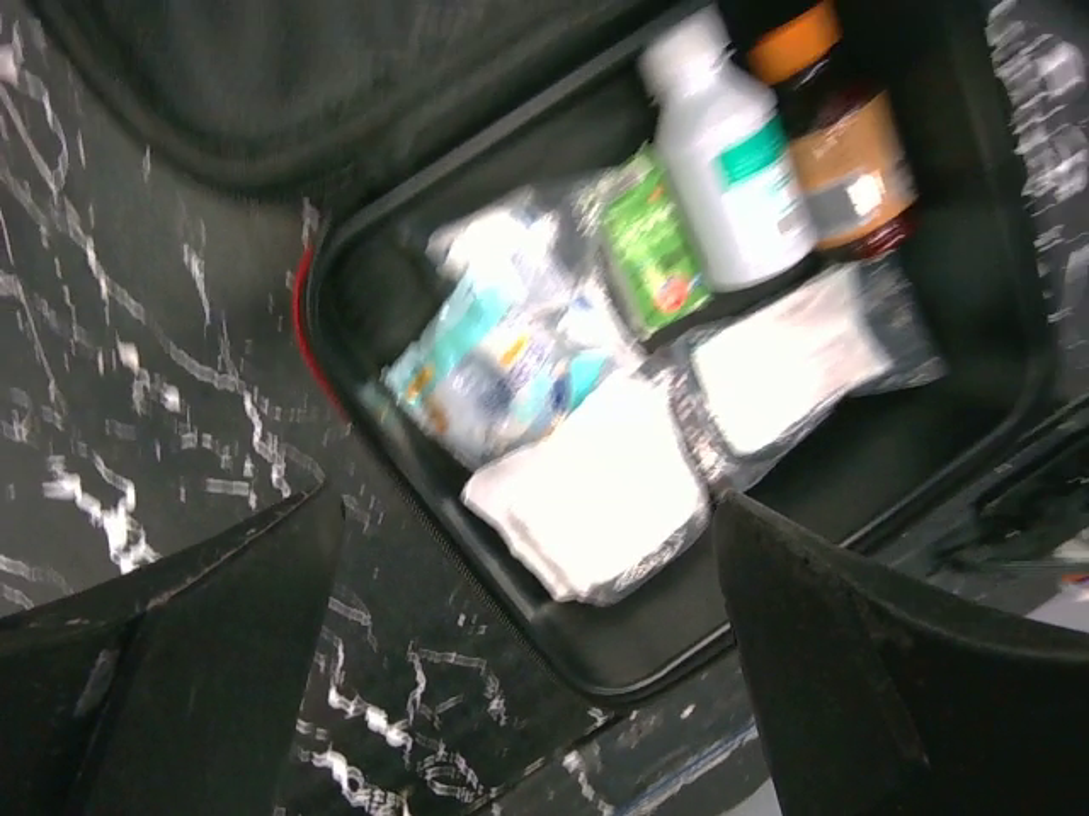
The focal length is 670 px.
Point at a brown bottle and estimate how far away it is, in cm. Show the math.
Position in the image: (838, 118)
Endpoints: (791, 150), (890, 114)
Size in the image = √((890 - 791)² + (150 - 114)²) = 105 px
Physical size ≈ 4.3 cm
Depth = focal length × physical size / size in the image = 670 × 4.3 / 105 = 27.4 cm
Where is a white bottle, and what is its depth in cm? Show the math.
Position in the image: (720, 143)
Endpoints: (665, 168), (781, 129)
Size in the image = √((781 - 665)² + (168 - 129)²) = 122 px
Physical size ≈ 4.8 cm
Depth = focal length × physical size / size in the image = 670 × 4.8 / 122 = 26.4 cm
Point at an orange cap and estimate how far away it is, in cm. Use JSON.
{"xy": [807, 38], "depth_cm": 25.4}
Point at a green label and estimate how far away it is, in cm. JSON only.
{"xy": [751, 157], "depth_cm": 25.4}
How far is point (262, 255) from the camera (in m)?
0.266
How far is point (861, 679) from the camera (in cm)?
7.9
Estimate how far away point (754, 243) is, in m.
0.265
